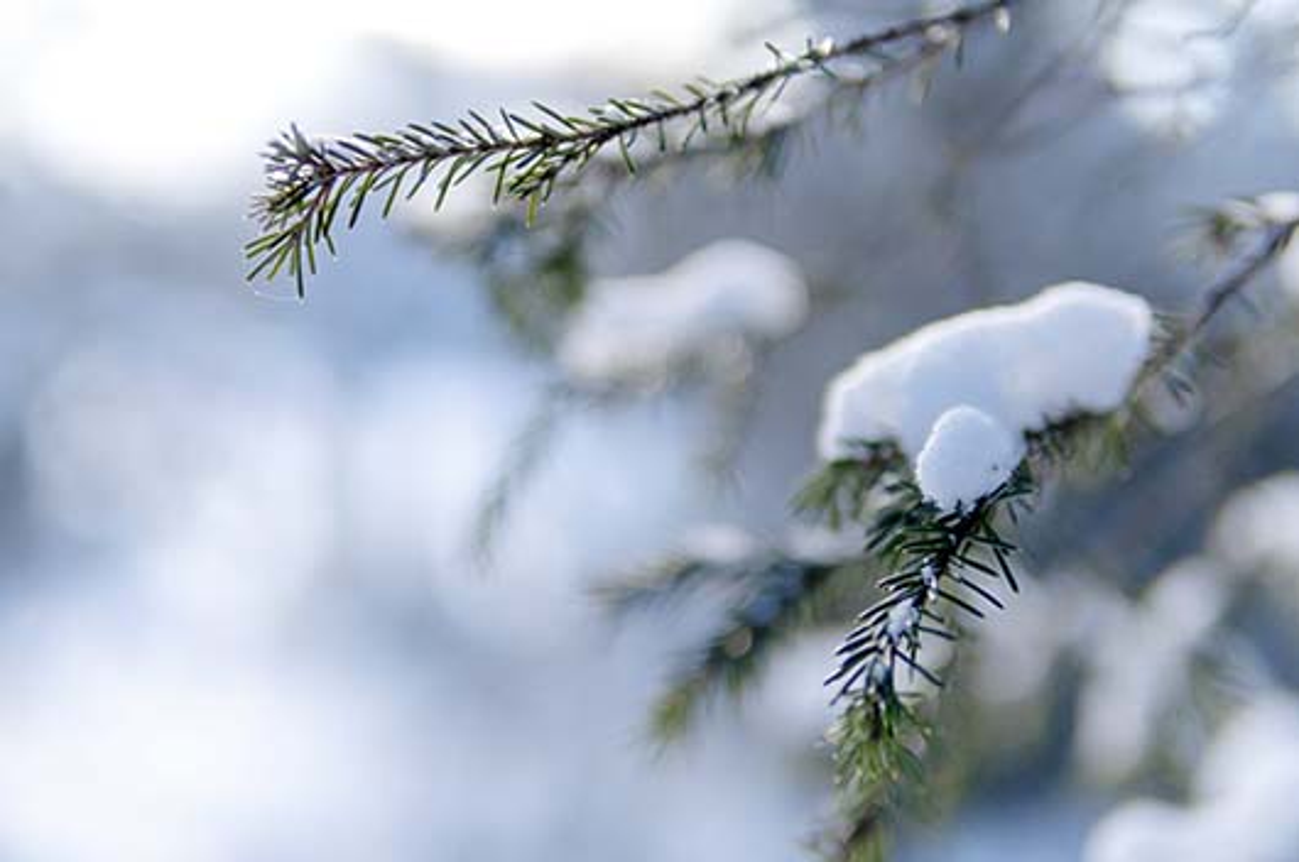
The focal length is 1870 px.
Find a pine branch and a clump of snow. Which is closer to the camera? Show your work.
Pine branch: at (741, 625), depth ≈ 50.7 cm
Clump of snow: at (991, 378), depth ≈ 44.3 cm
Compare the depths: 44.3 < 50.7
Closer to the camera: clump of snow
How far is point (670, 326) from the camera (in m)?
0.662
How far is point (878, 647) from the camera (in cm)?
38.2
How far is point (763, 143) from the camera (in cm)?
50.7
